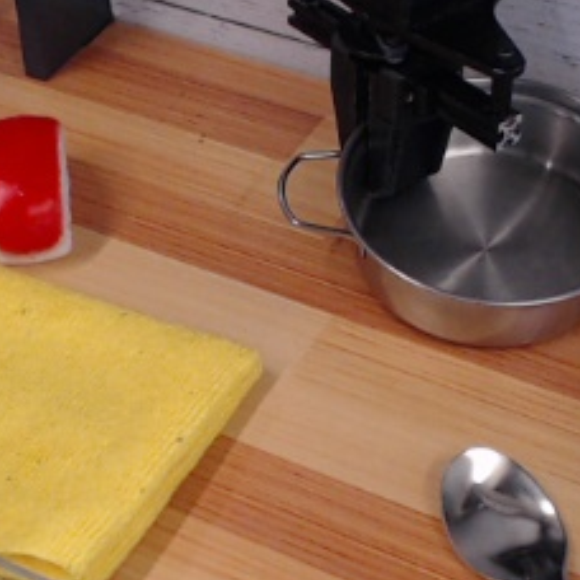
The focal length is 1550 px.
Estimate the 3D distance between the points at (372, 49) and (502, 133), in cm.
5.6
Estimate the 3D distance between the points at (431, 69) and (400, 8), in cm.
2.2
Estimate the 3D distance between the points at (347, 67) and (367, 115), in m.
0.022
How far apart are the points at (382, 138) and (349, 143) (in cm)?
2.0
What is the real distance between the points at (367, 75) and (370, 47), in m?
0.010
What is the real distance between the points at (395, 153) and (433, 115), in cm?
1.7
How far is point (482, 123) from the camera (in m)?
0.465
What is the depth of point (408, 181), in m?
0.512
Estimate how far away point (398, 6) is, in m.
0.463
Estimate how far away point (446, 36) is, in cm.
46.1
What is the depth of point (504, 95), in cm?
45.8
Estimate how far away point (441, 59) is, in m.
0.475
